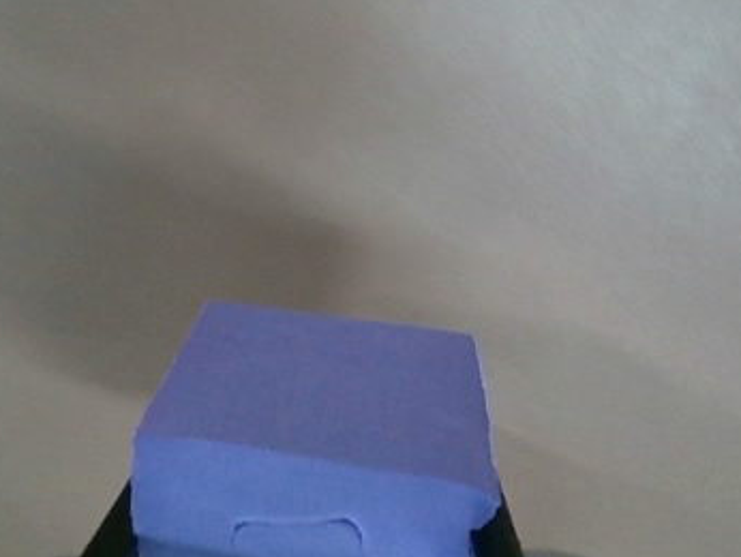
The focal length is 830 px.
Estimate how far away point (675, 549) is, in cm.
26.7
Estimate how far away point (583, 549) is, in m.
0.268
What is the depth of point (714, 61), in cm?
22.7
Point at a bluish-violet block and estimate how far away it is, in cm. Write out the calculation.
Location: (315, 480)
Edge pixels: (134, 507), (489, 519)
Apparent size = √((489 - 134)² + (519 - 507)²) = 355 px
Physical size ≈ 5.5 cm
Depth = focal length · physical size / apparent size = 830 · 5.5 / 355 = 12.9 cm
